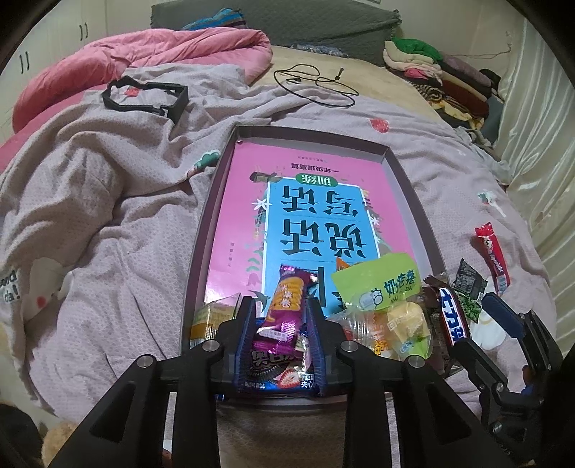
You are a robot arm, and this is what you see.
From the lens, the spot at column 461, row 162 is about 367 mm away.
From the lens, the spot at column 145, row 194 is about 217 mm away.
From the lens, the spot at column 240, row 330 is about 87 mm away.
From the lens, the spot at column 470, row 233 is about 235 mm away.
